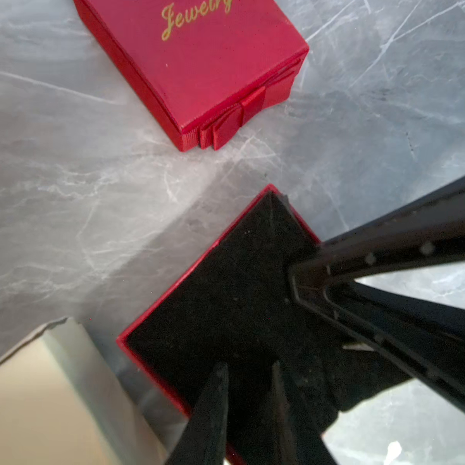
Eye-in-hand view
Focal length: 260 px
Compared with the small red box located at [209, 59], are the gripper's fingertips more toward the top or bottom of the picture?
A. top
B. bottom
B. bottom
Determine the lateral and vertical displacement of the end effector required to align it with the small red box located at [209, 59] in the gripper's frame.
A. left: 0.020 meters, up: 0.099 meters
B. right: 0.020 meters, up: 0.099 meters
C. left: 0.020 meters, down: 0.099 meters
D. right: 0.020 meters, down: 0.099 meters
A. left: 0.020 meters, up: 0.099 meters
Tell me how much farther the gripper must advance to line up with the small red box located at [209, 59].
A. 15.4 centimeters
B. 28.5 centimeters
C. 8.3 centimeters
C. 8.3 centimeters
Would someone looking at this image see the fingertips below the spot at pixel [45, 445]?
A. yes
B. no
B. no
